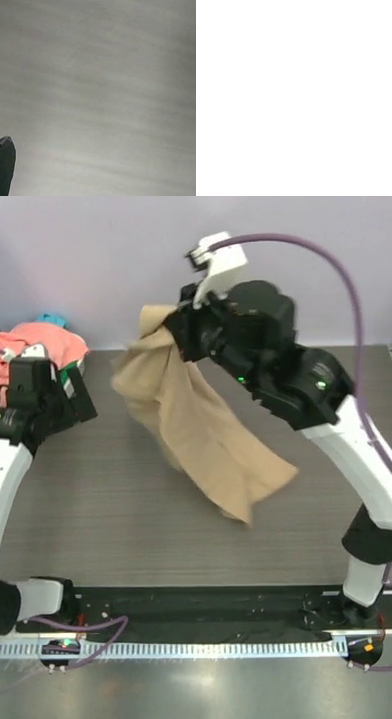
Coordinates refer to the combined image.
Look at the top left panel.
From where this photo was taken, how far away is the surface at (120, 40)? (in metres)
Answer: It's about 0.384 metres away.
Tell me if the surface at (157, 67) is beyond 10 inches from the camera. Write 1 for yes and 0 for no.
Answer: 1
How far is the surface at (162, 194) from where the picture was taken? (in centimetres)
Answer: I'd say 39.4 centimetres.
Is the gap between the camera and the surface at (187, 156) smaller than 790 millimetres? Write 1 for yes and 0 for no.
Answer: 1
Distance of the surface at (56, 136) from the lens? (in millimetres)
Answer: Estimated at 381 millimetres.
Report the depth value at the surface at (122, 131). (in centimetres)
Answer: The camera is 38.7 centimetres from the surface at (122, 131).
